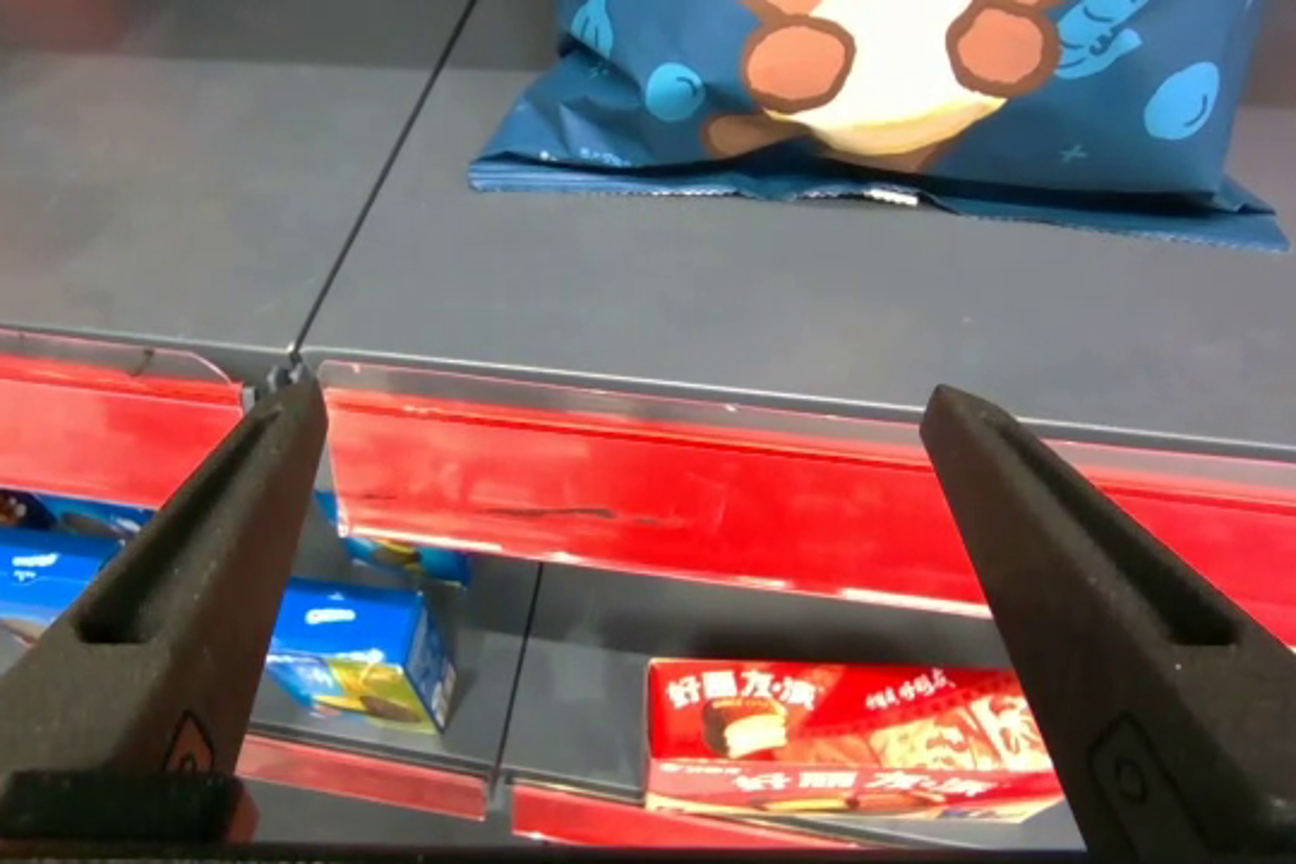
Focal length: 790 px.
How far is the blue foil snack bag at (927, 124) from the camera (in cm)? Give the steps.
Real size ≈ 18.5 cm
Edge pixels: (502, 124), (1232, 124)
Size in pixels = 1232 − 502 = 730 px
Depth = focal length × real size / size in pixels = 790 × 18.5 / 730 = 20.0 cm
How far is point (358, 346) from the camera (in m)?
0.20
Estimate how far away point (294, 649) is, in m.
0.46
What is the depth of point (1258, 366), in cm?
18.2
